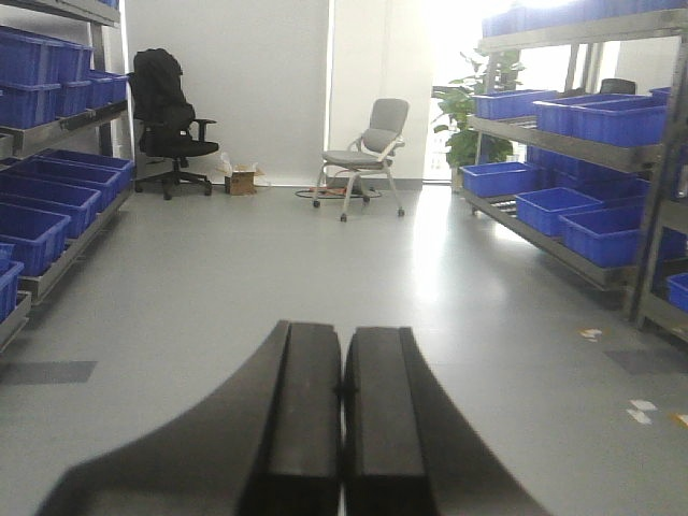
the spot at pixel <653, 418> z-depth: 1.66 m
camera-nearest of the spot at pixel <202, 140> and the spot at pixel <334, 220>: the spot at pixel <334, 220>
front-most of the spot at pixel <497, 281>, the spot at pixel <317, 500>: the spot at pixel <317, 500>
estimated 3D distance, the spot at pixel <482, 278> to the spot at pixel <202, 140>: 2.80 m
depth at the spot at pixel <119, 286>: 2.57 m
